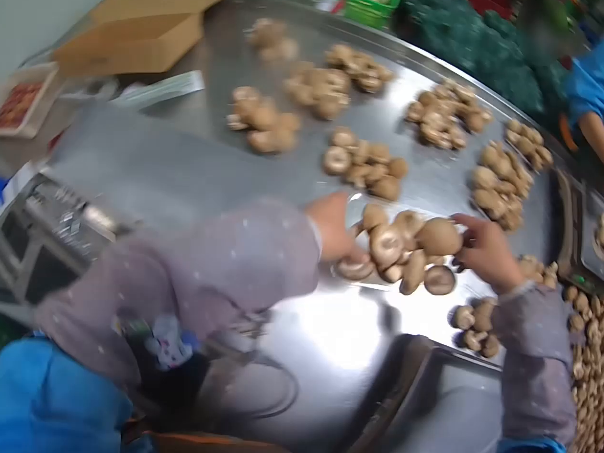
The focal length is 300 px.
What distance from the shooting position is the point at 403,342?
502mm

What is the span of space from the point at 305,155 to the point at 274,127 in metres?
0.088

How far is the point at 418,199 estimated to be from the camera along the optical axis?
608 millimetres

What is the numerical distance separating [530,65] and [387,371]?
2218 millimetres

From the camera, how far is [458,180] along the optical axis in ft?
2.043

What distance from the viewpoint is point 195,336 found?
0.676 ft

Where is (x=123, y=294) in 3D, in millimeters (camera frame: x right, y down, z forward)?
(-121, 50, 173)

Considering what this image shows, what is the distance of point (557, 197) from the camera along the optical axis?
63.3 centimetres

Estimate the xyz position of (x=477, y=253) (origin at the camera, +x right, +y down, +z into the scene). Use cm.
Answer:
(21.4, 3.7, 31.3)

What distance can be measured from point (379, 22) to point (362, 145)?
1.925m

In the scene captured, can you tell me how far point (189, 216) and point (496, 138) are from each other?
30.37 inches

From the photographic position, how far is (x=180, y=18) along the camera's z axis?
581 mm

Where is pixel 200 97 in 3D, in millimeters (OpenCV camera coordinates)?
(-245, -308, 633)

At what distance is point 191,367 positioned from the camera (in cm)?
37.7

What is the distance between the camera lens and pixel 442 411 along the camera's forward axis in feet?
1.297

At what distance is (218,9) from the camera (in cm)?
76.6
